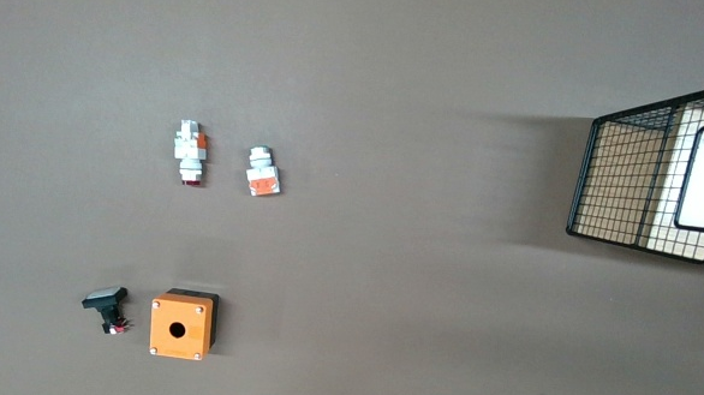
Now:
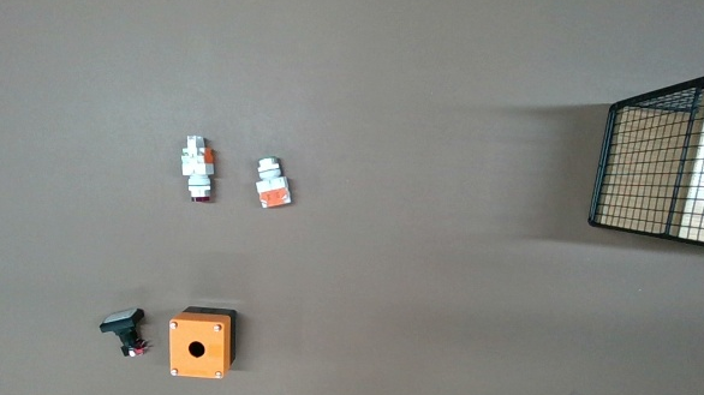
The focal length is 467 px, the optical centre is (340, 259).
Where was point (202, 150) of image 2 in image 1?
[195, 135]
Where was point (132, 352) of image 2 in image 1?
[113, 330]
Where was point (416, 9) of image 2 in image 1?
[413, 12]
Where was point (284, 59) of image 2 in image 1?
[282, 51]
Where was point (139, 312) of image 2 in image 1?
[123, 291]
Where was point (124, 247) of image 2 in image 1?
[111, 226]
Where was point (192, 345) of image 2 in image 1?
[173, 325]
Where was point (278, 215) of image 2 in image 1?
[266, 204]
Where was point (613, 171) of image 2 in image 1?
[592, 182]
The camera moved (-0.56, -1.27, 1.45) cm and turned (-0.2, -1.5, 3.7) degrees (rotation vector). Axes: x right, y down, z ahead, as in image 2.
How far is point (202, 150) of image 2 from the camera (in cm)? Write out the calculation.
Match in image 1: (195, 135)
Lens distortion: small
Corrected for the turn = (195, 135) rotated by (0.2, 1.5, -3.7) degrees = (201, 143)
Shift in y = 143 - 150 = -7 px, too small to triangulate
Depth ≈ 59.5 cm
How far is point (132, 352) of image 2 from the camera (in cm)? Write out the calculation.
Match in image 1: (113, 330)
Lens distortion: small
Corrected for the turn = (113, 330) rotated by (0.2, 1.5, -3.7) degrees = (133, 341)
Shift in y = 341 - 352 = -11 px
Pixels from centre = 341 - 259 = 82 px
Depth = (focal length * move down - pixels from centre * move ahead) / shift = (467 * (-1.27) - 82 * 1.45) / (-11) = (-593.09 - 118.9) / (-11) = -711.99 / (-11) = 64.7 cm
